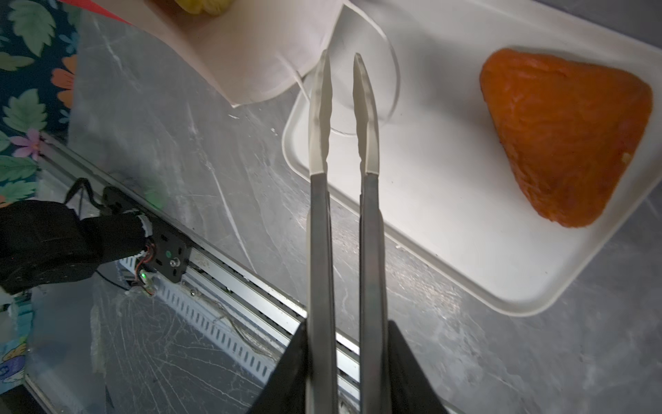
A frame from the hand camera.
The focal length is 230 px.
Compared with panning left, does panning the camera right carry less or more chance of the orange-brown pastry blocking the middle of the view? more
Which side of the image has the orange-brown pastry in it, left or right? right
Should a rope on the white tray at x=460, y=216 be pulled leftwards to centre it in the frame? yes
